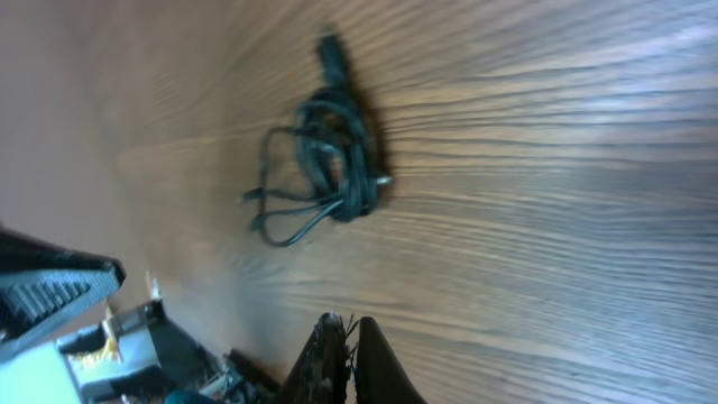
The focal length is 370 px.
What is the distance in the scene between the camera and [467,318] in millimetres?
255

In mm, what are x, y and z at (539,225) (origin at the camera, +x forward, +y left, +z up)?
(200, -101, -14)

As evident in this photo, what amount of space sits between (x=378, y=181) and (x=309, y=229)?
0.126 m

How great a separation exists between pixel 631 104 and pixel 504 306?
0.442ft

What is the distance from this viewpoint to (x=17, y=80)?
0.728 metres

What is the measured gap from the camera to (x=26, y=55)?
73.3 cm

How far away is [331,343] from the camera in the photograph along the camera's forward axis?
0.075 m

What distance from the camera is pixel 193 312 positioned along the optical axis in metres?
0.765

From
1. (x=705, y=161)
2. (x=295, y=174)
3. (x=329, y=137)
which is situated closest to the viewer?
(x=705, y=161)

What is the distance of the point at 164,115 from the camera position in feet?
1.820

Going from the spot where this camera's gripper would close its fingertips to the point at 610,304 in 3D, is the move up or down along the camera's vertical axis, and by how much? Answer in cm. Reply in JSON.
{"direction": "down", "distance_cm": 1.9}

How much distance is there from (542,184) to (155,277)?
0.983m

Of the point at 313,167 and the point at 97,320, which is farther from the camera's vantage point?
the point at 97,320

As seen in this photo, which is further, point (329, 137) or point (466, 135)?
point (329, 137)

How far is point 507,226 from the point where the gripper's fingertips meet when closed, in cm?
15.0

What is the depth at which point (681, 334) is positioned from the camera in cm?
16.8

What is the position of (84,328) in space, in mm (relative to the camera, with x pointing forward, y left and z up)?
(825, 621, -294)

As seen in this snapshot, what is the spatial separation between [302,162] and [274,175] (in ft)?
0.198

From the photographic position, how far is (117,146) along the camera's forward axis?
823 mm

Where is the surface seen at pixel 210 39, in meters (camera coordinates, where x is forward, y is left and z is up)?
(0.394, 0.158, 0.174)

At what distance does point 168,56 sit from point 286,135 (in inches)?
10.44

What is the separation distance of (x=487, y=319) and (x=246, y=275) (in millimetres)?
362

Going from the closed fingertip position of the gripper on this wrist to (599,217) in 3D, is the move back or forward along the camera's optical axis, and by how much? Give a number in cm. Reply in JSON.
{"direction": "forward", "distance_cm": 8.3}

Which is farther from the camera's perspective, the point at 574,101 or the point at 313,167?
the point at 313,167

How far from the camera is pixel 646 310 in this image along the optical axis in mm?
175

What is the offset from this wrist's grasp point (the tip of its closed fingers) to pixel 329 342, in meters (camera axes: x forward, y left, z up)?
(-0.019, 0.005, 0.005)

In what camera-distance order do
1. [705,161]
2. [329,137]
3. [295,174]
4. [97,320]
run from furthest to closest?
[97,320] → [295,174] → [329,137] → [705,161]
